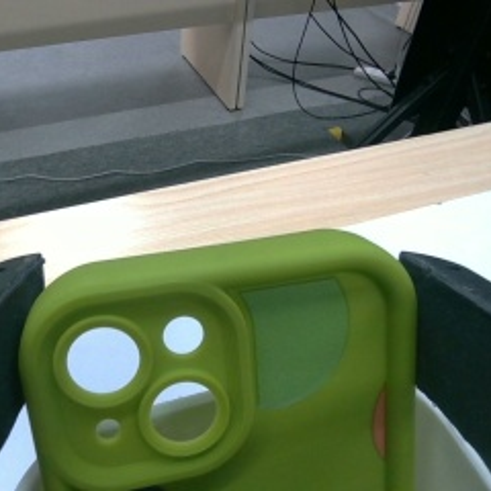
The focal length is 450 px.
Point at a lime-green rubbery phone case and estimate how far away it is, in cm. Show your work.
Location: (264, 324)
Edge pixels: (21, 361), (414, 361)
Apparent span = 414 - 21 = 393 px
Physical span ~ 7.4 cm
Depth = focal length * physical span / apparent span = 450 * 7.4 / 393 = 8.5 cm
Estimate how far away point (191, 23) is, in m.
1.453
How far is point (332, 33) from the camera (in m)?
2.039
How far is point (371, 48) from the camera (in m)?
2.004
